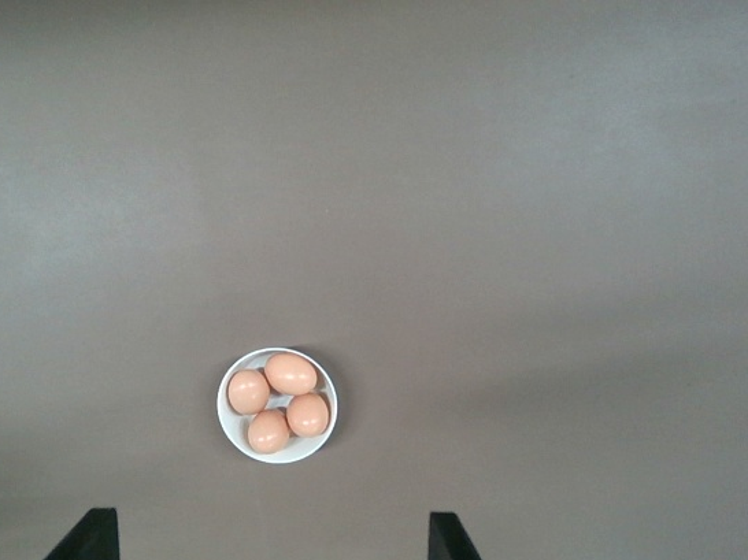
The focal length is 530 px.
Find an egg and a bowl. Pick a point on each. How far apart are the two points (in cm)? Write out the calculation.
Egg: at (247, 389), depth ~ 52.4 cm
Bowl: at (234, 423), depth ~ 54.7 cm
Difference in the image plane ~ 4.1 cm
Depth difference = 54.7 - 52.4 = 2.3 cm
Total distance = sqrt(difference in the image plane**2 + depth difference**2) = sqrt(4.1**2 + 2.3**2) = 4.7 cm
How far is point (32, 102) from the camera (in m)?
0.532
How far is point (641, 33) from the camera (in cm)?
50.1
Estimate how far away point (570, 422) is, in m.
0.565
